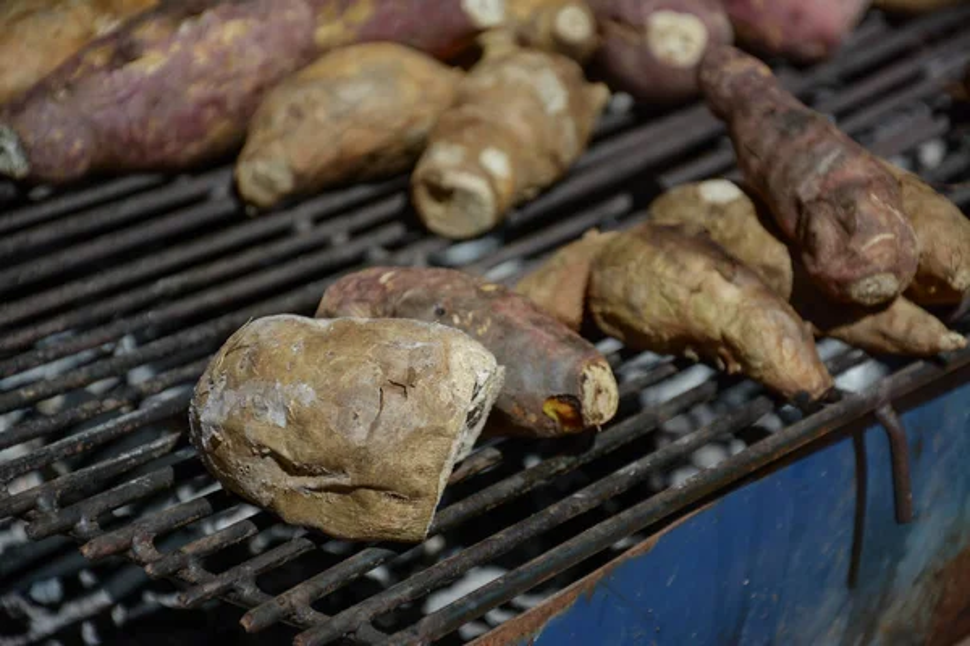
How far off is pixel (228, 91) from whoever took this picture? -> 104.3 cm
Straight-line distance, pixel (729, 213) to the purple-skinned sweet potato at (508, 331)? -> 16.6 cm
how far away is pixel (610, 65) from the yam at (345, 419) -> 42.0 cm
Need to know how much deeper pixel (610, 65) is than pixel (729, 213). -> 16.6 cm
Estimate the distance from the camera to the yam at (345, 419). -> 78.1 cm
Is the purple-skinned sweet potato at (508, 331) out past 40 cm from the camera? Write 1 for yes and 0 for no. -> 1
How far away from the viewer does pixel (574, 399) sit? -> 83.5 cm
